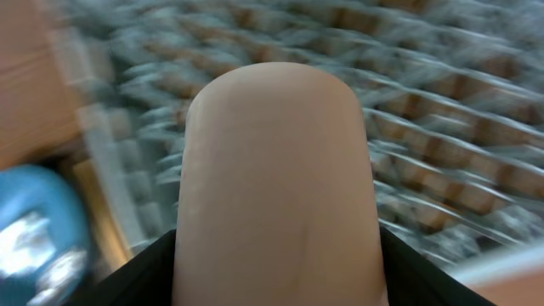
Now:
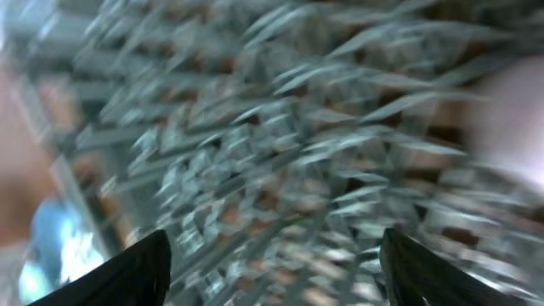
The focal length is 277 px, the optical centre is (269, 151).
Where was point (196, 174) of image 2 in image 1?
hidden
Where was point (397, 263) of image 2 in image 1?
on the gripper
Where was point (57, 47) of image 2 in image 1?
[98, 14]
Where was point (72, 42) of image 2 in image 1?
[113, 15]
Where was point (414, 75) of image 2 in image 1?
[397, 78]
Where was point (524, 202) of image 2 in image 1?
[453, 158]
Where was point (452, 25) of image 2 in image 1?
[418, 53]
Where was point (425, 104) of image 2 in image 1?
[402, 95]
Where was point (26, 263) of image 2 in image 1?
out of view
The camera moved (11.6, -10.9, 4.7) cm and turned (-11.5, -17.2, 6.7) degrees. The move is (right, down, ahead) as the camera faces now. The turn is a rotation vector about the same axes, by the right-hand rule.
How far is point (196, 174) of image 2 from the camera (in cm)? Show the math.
In image 1: hidden, so can't triangulate
Depth by eye ≈ 30.4 cm
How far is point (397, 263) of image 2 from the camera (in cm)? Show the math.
In image 1: it moves with the camera, so can't triangulate
Depth by eye ≈ 8.3 cm
